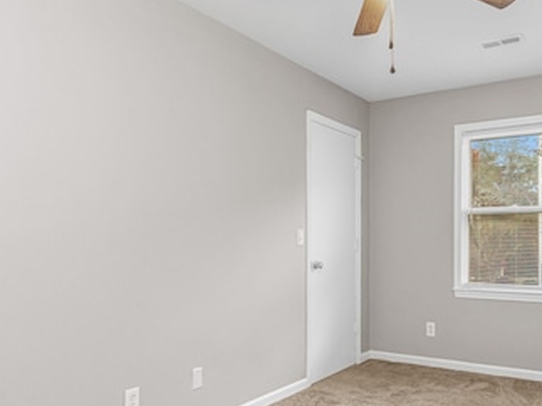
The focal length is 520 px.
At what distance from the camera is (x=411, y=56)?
3.74 meters

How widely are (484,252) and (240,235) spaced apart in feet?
7.18

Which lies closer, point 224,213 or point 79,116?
point 79,116

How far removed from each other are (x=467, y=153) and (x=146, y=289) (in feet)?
9.68

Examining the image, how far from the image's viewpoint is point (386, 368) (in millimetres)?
4388

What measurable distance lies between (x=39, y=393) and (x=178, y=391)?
79 centimetres

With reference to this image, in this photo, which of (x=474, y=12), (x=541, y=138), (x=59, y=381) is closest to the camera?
(x=59, y=381)

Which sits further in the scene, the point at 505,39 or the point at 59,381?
the point at 505,39

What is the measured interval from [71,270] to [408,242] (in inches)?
117

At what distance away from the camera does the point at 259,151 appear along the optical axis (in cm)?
362

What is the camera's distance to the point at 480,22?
10.2 feet

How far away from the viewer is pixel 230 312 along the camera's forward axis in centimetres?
332

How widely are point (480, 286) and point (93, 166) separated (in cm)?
318

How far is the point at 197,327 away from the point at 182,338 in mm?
118

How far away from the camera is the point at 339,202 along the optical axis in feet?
14.6

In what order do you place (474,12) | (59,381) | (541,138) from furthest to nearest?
1. (541,138)
2. (474,12)
3. (59,381)

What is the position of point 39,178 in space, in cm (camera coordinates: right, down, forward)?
(-98, -9, 245)

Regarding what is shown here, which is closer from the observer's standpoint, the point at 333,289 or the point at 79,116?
the point at 79,116

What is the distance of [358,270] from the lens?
463 centimetres

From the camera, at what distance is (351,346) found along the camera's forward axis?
4.51m

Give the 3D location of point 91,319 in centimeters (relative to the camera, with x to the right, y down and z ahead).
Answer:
(-83, 56, 260)

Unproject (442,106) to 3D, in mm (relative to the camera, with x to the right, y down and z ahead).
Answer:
(1524, -854, 4509)

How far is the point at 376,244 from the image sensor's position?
15.7 ft
